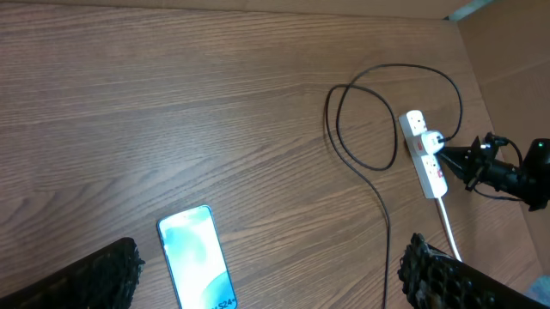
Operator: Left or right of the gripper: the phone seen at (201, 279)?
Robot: Left.
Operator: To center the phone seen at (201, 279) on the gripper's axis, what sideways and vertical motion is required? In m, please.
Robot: Left by 0.10 meters / down by 0.26 meters.
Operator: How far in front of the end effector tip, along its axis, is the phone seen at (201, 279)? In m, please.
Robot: Around 0.20 meters.
